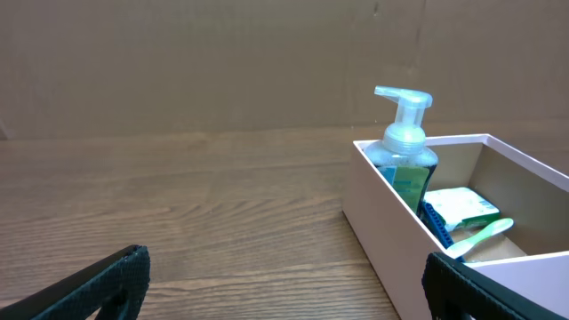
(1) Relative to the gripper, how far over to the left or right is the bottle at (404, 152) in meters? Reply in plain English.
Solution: Close to 0.13 metres right.
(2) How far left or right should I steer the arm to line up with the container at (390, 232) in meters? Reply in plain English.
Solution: Roughly 0.10 metres right.
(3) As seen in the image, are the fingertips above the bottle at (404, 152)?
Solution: No.
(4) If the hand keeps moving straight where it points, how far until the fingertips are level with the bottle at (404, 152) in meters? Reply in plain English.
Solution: 0.20 metres ahead.
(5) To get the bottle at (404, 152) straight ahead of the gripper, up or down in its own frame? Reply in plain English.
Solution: It's down in the gripper's frame.
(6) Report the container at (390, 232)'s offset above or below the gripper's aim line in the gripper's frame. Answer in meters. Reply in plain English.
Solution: Go 0.10 metres down.
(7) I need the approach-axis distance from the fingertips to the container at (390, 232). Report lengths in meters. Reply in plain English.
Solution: 0.14 metres more.
